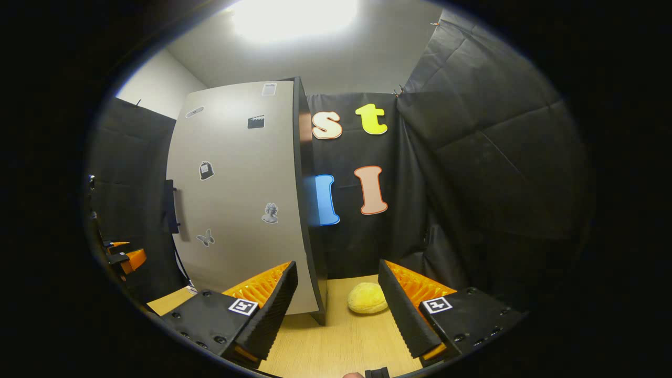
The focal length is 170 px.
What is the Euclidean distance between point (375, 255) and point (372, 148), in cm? 71.9 cm
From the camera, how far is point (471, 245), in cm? 48.0 cm
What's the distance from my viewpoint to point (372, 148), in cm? 92.7 cm
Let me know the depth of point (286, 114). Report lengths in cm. 35.6 cm
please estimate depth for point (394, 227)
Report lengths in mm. 925 mm
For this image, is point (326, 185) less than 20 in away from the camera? no
